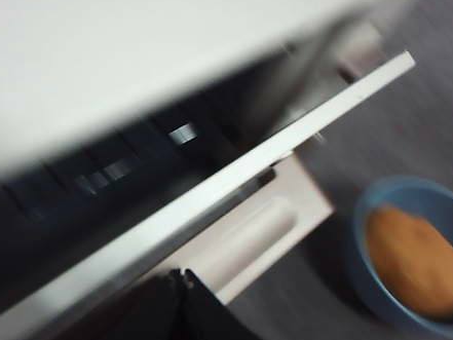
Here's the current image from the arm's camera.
Query: Robot self-check: advance 8.8 cm in gripper direction; still short of the potato?
Result: Yep.
Query: Along the direction of approach, how far does the blue bowl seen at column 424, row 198 lie ahead of the tips? A rough figure will do. Reply in plain English.
Result: The forward distance from the fingertips along the approach axis to the blue bowl is 24 cm.
Query: How far do the fingertips need to slide left or right to match up with the potato? A rough figure will do. Reply in plain English.
Result: The left-right offset of the potato with respect to the end effector is 17 cm right.
Query: Please report the left/right offset of the blue bowl from the gripper. A rough figure will do. Reply in plain English.
Result: Measured sideways from the fingers, the position of the blue bowl is 19 cm right.
